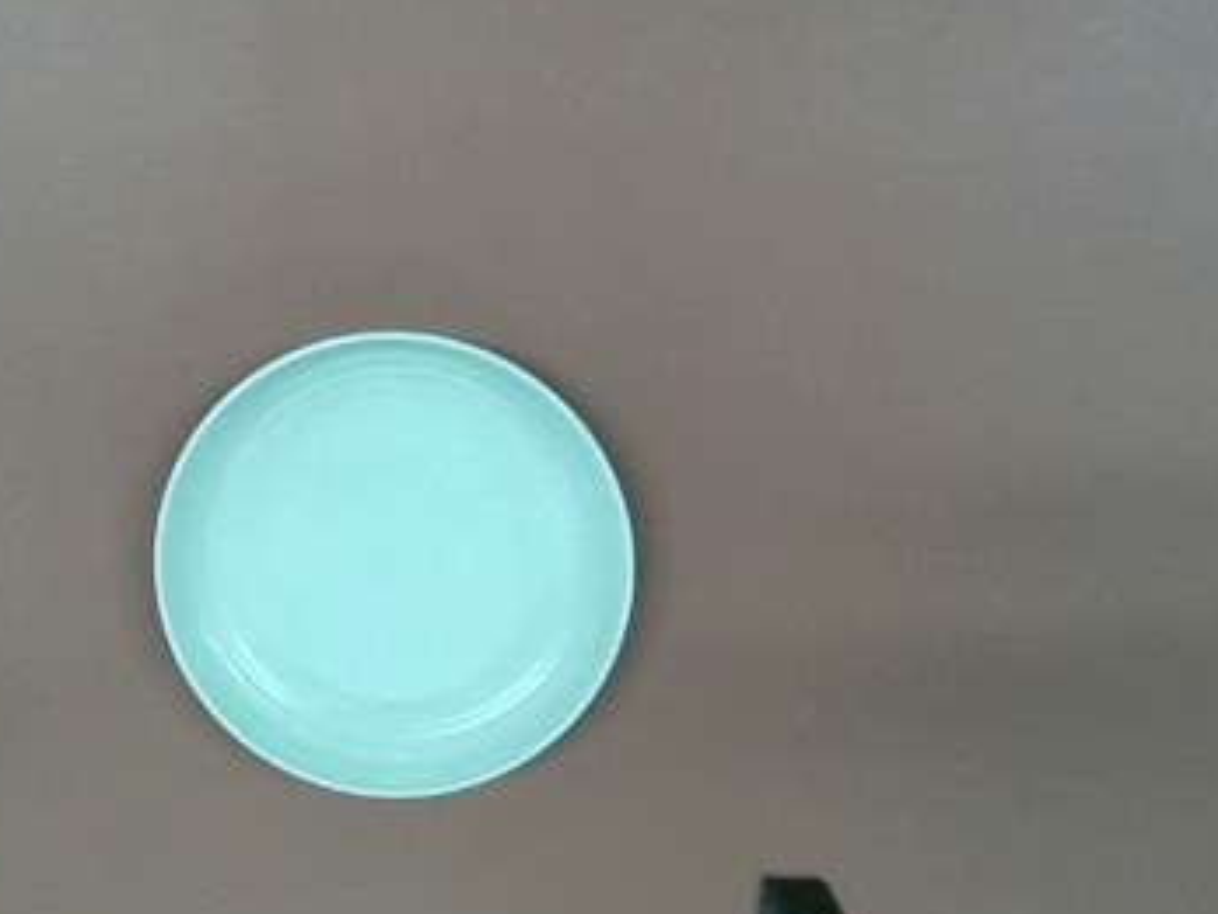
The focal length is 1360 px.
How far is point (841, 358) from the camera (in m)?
0.565
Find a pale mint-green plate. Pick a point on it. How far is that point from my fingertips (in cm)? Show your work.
Where the fingertips would meet: at (370, 905), depth: about 16.4 cm
Pale mint-green plate: at (393, 527), depth: about 57.8 cm
Forward = object depth - fingertip depth = 57.8 - 16.4 = 41.4 cm
Right of the fingertips: about -1.7 cm
Down from the fingertips: about -1.1 cm
Distance = sqrt(forward^2 + right^2 + down^2) = sqrt(41.4^2 + (-1.7)^2 + (-1.1)^2) = 41.4 cm
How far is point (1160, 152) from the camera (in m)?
0.547
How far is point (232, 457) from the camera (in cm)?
56.9
